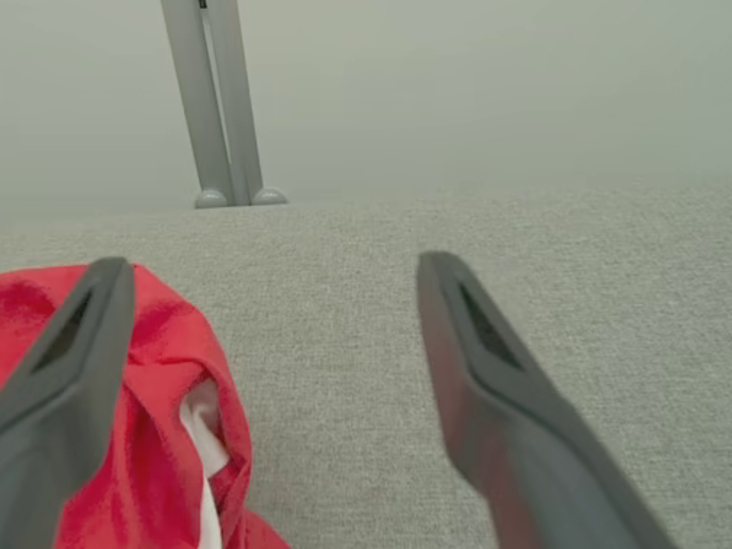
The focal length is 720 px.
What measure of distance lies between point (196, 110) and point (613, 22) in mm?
417

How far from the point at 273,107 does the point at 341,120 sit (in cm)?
7.3

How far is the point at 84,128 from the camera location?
758mm

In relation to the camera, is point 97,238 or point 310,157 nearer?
point 97,238

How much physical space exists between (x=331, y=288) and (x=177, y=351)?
0.172m

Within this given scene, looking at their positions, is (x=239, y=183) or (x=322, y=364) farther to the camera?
(x=239, y=183)

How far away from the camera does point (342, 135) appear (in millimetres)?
754

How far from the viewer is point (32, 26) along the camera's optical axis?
2.284 feet

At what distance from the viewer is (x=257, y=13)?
26.96 inches

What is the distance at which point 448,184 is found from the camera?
781 millimetres

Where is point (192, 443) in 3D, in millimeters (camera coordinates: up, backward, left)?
(-47, -196, 48)

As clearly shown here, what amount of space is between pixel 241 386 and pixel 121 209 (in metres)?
0.556

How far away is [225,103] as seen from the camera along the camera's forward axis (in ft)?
2.424

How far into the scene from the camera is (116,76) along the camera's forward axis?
0.726 metres

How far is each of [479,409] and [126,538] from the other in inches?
5.06

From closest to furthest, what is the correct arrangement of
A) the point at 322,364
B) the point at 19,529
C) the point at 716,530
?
the point at 19,529 < the point at 716,530 < the point at 322,364

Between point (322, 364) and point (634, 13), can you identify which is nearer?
point (322, 364)

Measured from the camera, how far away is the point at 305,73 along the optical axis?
28.22 inches

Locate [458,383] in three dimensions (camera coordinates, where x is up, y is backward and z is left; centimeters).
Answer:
(-1.3, -9.1, -1.1)

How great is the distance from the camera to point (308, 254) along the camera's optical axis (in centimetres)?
41.9

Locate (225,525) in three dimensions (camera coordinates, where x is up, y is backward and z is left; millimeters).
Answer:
(-71, -204, 40)

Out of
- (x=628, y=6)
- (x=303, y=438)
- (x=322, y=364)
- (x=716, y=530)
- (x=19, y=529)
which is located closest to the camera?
(x=19, y=529)

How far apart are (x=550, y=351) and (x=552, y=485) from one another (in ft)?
0.863
